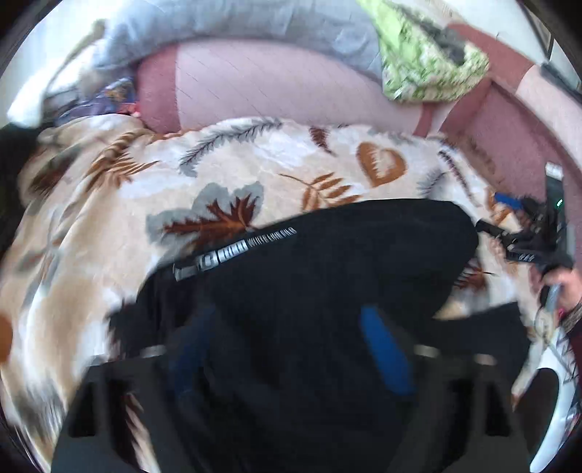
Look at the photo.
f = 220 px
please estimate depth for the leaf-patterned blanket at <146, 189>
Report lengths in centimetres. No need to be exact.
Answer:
24 cm.
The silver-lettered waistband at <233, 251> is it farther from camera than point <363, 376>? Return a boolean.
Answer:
True
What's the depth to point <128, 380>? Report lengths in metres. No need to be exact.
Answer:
0.05 m.
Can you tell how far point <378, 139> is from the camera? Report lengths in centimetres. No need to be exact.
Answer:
44 cm.
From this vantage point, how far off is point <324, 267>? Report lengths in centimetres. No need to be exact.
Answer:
22 cm.
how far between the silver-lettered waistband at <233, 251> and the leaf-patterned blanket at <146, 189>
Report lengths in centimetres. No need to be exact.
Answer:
16 cm.
